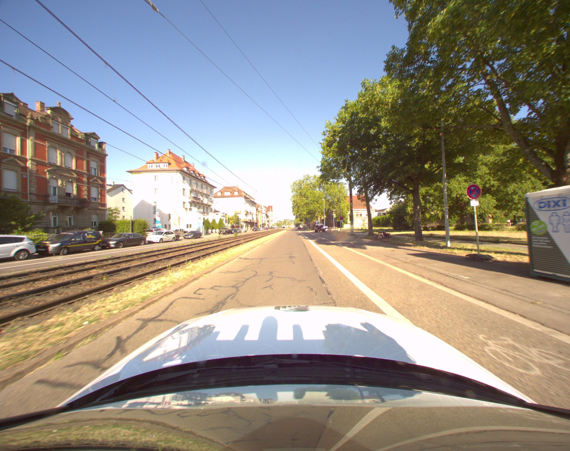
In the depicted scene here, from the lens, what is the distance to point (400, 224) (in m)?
41.5

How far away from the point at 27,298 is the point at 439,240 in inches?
827

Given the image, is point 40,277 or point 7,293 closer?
point 7,293

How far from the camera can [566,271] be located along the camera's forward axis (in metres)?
4.97

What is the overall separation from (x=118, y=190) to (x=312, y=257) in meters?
78.3

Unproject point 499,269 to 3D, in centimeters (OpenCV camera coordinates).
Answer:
(668, 140, 676)

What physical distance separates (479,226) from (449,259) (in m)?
18.8

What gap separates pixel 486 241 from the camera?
1358cm

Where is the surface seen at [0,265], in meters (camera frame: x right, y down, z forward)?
(-16.53, 2.30, 12.23)

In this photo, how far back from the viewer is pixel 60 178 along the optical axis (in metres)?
25.7

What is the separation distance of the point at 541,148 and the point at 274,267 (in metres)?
10.1

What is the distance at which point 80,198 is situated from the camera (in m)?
28.1

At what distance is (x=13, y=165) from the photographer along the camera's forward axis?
21.5 m

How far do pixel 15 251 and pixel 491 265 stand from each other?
2494 cm

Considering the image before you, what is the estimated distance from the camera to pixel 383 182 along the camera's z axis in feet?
51.1

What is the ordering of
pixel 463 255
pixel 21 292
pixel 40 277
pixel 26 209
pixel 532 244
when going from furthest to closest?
pixel 26 209, pixel 463 255, pixel 40 277, pixel 532 244, pixel 21 292

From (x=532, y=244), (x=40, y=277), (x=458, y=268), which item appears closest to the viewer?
(x=532, y=244)

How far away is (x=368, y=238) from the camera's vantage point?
2209 centimetres

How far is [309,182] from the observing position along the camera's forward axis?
221ft

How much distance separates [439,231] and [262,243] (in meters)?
19.9

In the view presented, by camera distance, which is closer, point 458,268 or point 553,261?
point 553,261

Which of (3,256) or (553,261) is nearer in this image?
(553,261)

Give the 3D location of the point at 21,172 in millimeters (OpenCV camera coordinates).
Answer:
(-27846, -5343, 22177)
